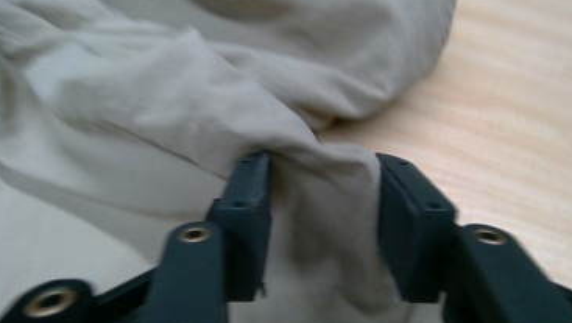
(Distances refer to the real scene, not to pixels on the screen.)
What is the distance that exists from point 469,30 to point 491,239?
0.241 m

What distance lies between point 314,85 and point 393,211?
0.290ft

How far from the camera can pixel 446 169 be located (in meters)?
0.184

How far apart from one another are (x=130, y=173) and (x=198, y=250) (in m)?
0.118

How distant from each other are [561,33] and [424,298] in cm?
27.7

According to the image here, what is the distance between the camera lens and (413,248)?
0.075 m

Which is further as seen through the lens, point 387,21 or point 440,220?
point 387,21

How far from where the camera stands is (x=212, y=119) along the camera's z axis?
0.394ft

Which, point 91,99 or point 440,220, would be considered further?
point 91,99

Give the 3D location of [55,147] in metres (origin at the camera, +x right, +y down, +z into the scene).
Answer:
(-0.120, -0.007, 0.178)

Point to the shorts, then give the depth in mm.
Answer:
(120,100), 146 mm

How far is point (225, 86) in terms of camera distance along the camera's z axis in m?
0.132

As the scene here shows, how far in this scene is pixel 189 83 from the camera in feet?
0.439

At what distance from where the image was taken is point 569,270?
0.498ft

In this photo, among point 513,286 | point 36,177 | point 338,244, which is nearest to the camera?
point 513,286

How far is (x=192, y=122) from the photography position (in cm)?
12.6

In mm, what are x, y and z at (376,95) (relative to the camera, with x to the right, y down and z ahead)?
(44, -32, 165)

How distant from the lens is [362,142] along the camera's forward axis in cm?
19.6
